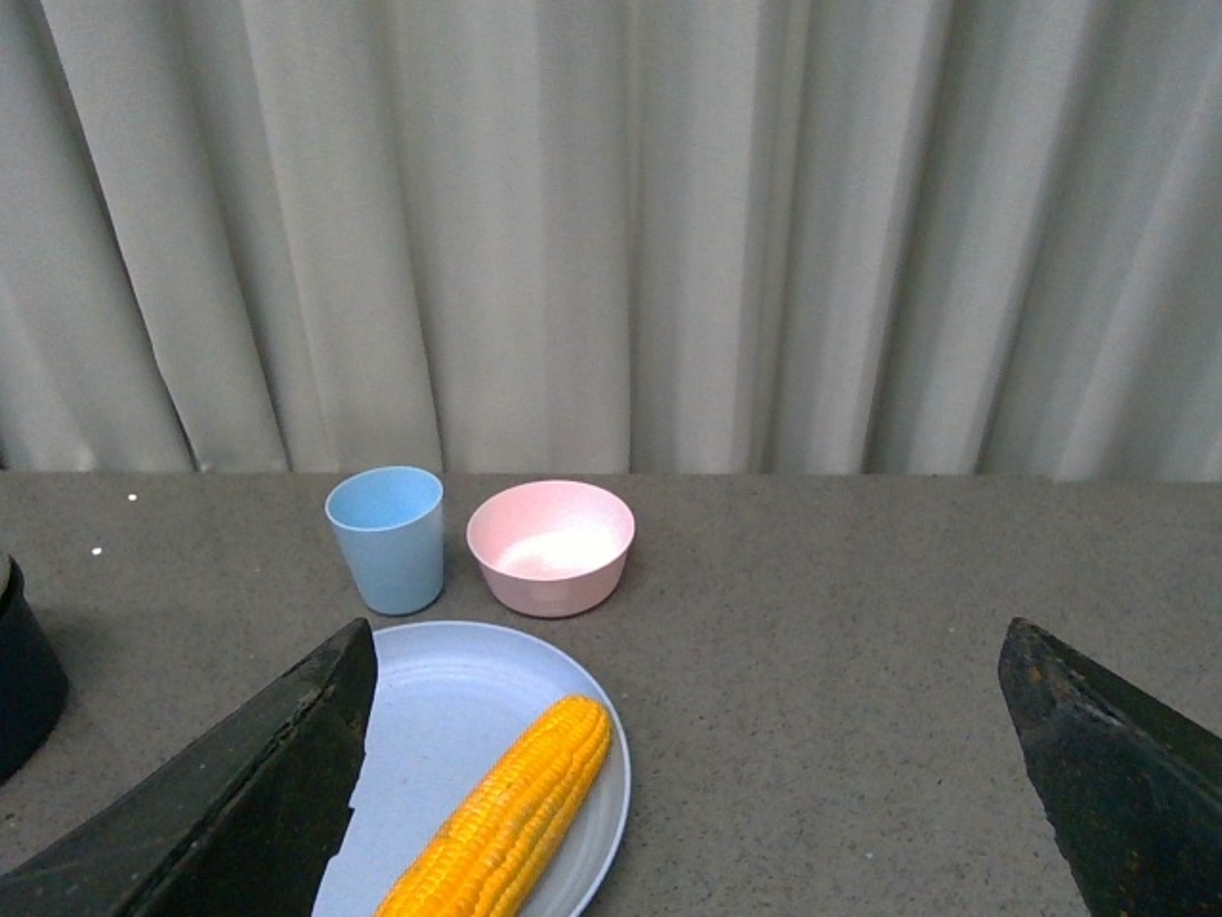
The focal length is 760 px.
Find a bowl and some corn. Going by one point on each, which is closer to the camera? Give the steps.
Bowl: pixel (548, 543), depth ≈ 60.5 cm
Corn: pixel (485, 858), depth ≈ 32.7 cm
Comparison: 32.7 < 60.5
Answer: corn
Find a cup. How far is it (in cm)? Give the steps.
Location: (384, 511)
Edge pixels: (383, 469), (383, 614)
Apparent size = 614 − 469 = 145 px
Actual size ≈ 10.4 cm
Distance from the camera = focal length × actual size ÷ apparent size = 760 × 10.4 ÷ 145 = 54.5 cm
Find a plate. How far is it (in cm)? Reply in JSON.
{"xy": [464, 686], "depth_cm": 47.1}
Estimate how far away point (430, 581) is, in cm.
54.0
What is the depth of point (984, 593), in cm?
55.3
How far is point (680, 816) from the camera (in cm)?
39.5
